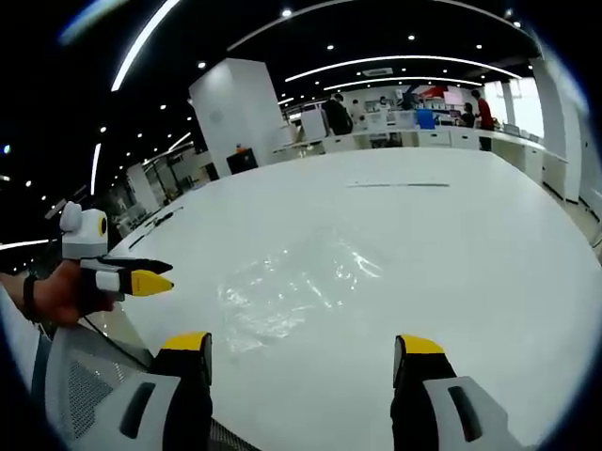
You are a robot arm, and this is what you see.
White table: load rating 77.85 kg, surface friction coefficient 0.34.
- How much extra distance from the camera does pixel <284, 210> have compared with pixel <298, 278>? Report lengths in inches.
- Roughly 9.0 inches
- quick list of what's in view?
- white table, clear plastic, gripper fingers, hand with a handheld device, thin rod, people, ceiling lights
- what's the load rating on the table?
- The table's load rating is 77.85 kg.
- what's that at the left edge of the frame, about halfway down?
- It's a hand holding a white and black device with yellow tips.
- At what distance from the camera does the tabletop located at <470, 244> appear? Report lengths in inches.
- Roughly 8.7 inches
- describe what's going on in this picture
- A wide-angle view over a large white table with a clear plastic bag or sheet lying on it, gripper fingers in the foreground, a hand holding a similar yellow-tipped device at left, and people in an open office behind.
